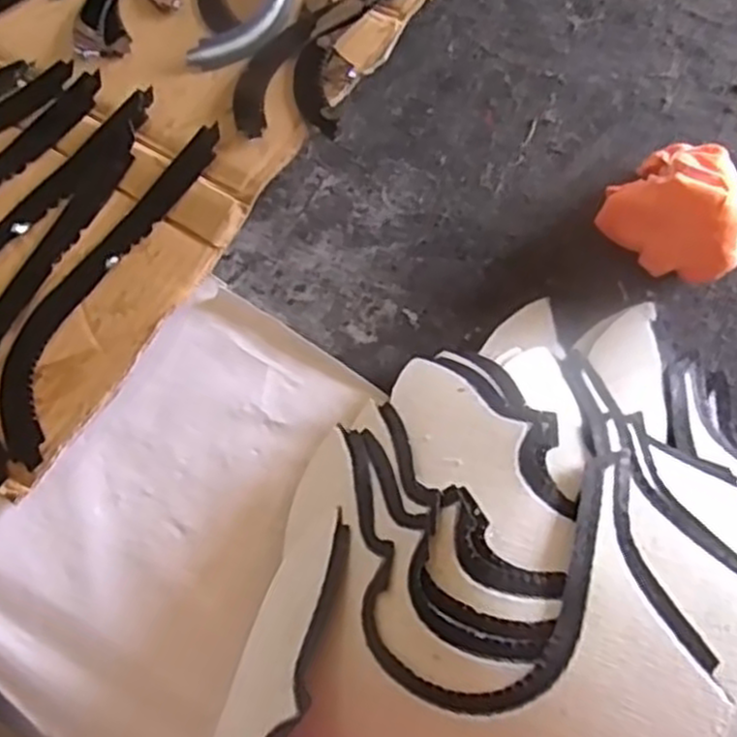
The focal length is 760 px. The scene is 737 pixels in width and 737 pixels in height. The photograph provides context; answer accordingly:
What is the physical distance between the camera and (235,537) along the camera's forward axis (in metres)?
0.353

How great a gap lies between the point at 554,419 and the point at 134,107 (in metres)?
0.296

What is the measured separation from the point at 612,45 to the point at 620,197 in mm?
143

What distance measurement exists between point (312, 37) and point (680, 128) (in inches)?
8.76

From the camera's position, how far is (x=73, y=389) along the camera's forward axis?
14.97 inches

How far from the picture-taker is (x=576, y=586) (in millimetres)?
276

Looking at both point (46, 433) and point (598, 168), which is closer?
point (46, 433)

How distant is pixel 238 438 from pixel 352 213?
0.141 m

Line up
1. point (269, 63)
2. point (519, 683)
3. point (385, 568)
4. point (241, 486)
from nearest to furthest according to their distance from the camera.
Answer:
point (519, 683) → point (385, 568) → point (241, 486) → point (269, 63)

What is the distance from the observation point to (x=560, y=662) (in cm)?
26.2

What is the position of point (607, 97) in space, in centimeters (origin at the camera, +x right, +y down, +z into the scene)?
(14.1, -16.0, 44.8)

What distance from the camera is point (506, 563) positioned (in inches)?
11.16

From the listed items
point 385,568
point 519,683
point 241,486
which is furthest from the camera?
point 241,486

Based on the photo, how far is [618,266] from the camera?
1.317ft

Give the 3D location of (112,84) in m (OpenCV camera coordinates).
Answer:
(-0.152, -0.169, 0.439)

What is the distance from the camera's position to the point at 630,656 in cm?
26.0

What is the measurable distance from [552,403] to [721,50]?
0.277 m

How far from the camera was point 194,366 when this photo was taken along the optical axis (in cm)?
38.7

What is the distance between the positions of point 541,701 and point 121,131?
360 mm

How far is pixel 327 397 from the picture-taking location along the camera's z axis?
1.225 feet

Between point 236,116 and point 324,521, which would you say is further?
point 236,116

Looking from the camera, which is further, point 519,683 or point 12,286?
point 12,286

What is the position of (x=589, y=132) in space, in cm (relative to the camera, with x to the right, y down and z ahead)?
(12.7, -13.6, 43.7)
